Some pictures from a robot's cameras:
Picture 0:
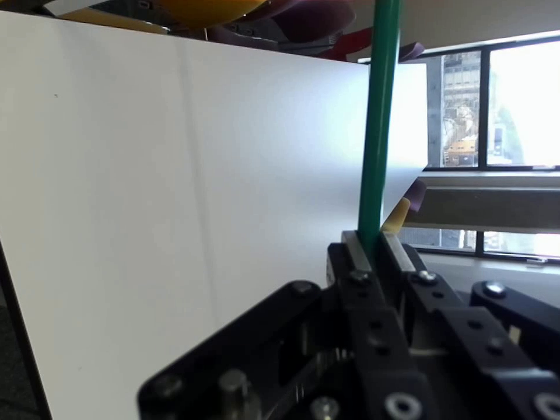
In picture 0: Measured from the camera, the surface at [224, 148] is 0.8 m away.
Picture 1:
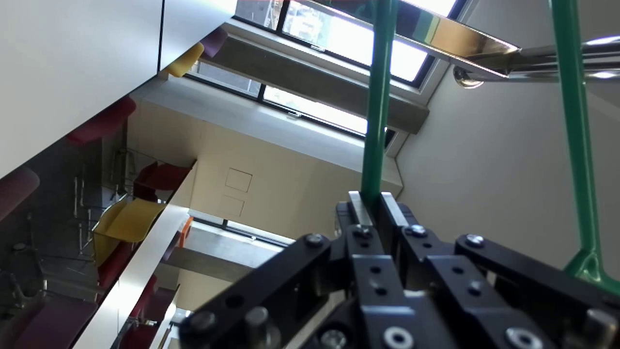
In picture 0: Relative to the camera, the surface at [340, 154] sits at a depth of 1.4 m.
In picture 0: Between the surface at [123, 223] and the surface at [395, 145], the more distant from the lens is the surface at [395, 145].
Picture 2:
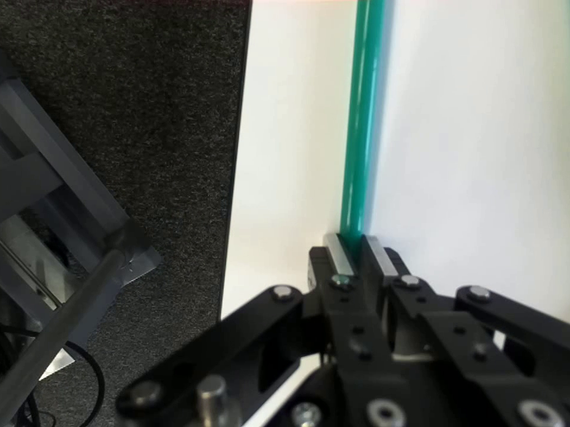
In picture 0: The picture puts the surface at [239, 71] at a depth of 0.8 m.
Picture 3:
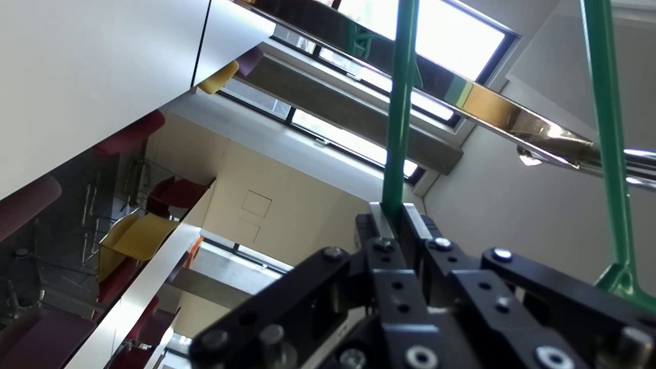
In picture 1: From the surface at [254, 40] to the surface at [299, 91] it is 0.7 m.
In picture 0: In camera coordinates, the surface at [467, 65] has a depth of 3.2 m.
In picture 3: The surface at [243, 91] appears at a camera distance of 3.9 m.
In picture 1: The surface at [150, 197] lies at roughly 2.9 m from the camera.
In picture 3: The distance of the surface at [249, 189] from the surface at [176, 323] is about 2.9 m.
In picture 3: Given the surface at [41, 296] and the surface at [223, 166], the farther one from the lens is the surface at [223, 166].
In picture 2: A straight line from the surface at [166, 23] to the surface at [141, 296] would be 0.7 m long.
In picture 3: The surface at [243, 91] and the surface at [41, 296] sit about 2.6 m from each other.
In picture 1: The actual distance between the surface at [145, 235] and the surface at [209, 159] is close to 1.1 m.
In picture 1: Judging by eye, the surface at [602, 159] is 1.2 m from the camera.
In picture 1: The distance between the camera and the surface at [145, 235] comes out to 2.5 m.
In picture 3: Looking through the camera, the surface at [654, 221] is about 1.2 m away.
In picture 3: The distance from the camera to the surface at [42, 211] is 2.3 m.
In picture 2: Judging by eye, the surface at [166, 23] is 0.8 m from the camera.
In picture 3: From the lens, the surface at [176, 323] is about 5.0 m away.
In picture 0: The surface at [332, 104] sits 1.3 m from the camera.
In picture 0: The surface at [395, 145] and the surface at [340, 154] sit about 0.8 m from each other.
